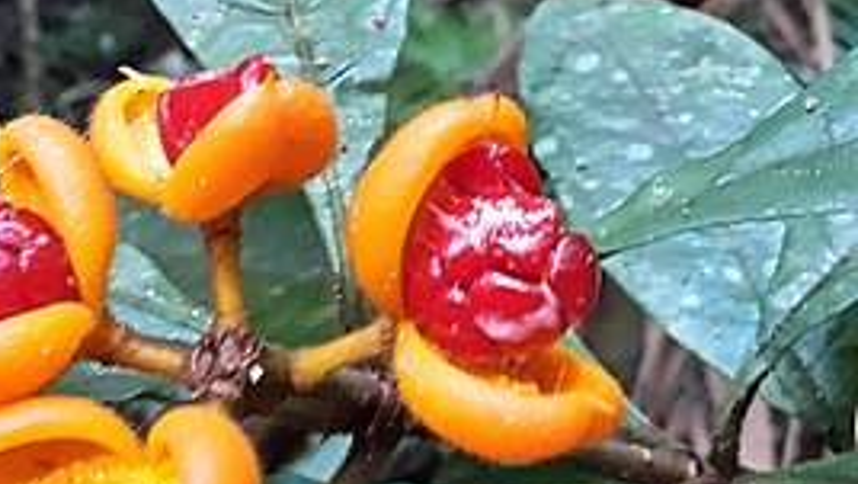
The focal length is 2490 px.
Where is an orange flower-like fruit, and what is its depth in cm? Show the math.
Position in the image: (478, 286)
Edges: (420, 116), (539, 459)
Size in pixels = √((539 − 420)² + (459 − 116)²) = 363 px
Physical size ≈ 3.1 cm
Distance = focal length × physical size / size in pixels = 2490 × 3.1 / 363 = 21.3 cm
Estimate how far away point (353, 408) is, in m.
0.228
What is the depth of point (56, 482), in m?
0.210
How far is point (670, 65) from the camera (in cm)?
31.8
